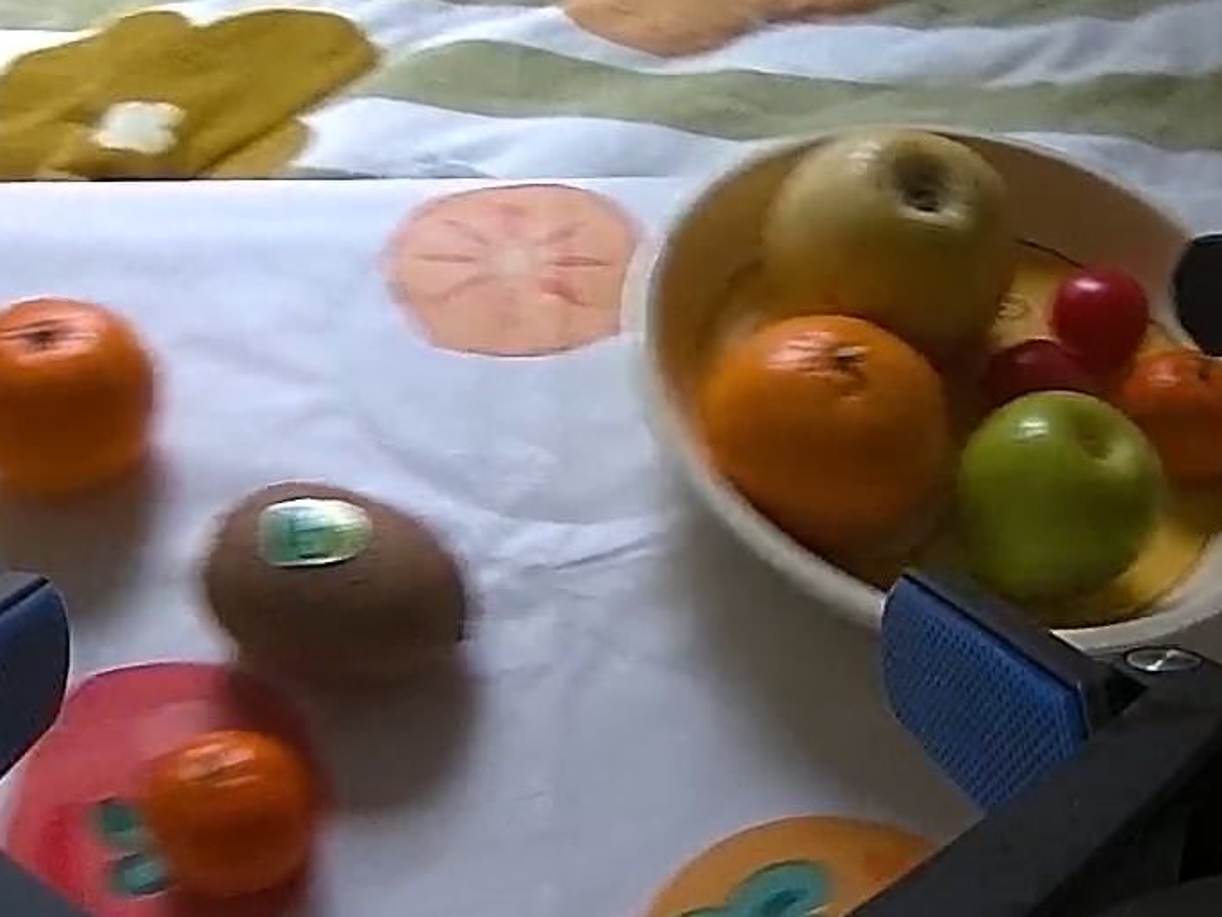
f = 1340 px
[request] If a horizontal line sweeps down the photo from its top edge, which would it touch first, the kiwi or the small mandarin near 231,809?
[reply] The kiwi
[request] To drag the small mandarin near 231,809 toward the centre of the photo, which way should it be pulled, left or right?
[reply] Right
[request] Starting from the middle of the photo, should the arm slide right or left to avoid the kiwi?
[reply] Right
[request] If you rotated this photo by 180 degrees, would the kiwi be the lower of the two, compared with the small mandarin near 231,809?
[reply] Yes
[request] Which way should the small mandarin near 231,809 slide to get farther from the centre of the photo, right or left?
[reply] Left
